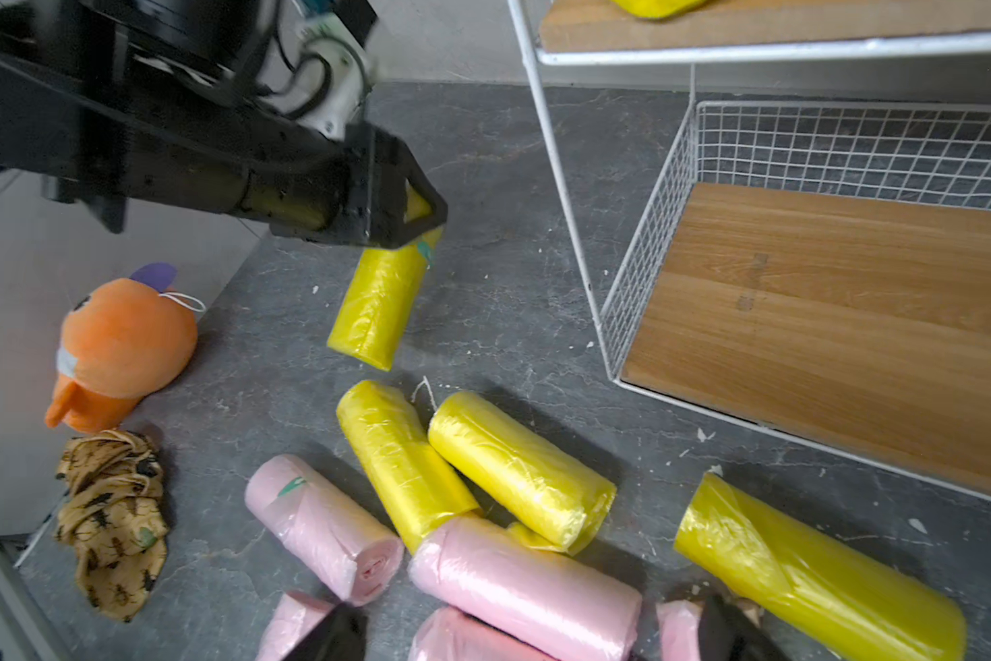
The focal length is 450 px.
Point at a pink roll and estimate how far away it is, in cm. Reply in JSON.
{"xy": [567, 609], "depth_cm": 25.5}
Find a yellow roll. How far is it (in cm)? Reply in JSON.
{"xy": [859, 606], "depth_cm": 22.0}
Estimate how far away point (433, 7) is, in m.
0.560
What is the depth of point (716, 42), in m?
0.128
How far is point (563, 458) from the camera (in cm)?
30.4
